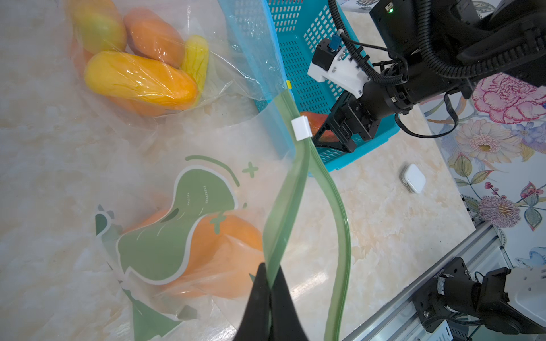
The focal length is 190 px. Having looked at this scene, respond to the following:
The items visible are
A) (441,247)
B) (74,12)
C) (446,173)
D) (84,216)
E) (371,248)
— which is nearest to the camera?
(74,12)

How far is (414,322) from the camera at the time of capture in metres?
0.40

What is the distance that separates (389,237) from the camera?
43.3cm

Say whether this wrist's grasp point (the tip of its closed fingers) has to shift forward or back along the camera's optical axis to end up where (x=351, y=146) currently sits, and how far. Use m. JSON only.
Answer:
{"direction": "forward", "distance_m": 0.190}

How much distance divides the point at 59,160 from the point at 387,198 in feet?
2.02

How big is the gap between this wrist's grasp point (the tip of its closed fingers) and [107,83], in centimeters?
24.7

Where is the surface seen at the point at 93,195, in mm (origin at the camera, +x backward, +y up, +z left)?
(-270, -39, 249)

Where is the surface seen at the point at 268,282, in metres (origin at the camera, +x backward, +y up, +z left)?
(-0.079, -0.045, 0.001)

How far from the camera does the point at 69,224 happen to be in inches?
9.98

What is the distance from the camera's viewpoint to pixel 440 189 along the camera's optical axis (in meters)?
0.54

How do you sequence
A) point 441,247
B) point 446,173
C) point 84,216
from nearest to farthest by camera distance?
1. point 84,216
2. point 441,247
3. point 446,173

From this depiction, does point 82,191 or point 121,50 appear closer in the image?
point 121,50

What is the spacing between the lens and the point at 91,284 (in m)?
0.25

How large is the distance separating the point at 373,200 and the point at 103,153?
522mm

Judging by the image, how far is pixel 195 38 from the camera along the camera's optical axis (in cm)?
30.3

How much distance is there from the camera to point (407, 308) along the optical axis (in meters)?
0.40

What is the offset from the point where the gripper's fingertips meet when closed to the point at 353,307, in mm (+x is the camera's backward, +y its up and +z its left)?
(-266, -199, -157)

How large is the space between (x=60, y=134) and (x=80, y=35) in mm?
145

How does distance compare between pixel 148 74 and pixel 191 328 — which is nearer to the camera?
pixel 148 74

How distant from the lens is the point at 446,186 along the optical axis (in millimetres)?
550

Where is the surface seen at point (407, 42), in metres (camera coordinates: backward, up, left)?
(-0.202, 0.123, -0.145)

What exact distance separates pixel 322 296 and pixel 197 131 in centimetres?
35.9

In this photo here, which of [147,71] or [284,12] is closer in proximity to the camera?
[147,71]

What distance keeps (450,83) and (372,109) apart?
0.260 feet

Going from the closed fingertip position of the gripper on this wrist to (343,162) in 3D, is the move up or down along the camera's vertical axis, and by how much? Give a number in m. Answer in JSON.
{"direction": "up", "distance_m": 0.056}

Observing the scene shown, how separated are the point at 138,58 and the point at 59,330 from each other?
0.31 metres

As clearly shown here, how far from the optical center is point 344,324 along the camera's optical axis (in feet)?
1.14
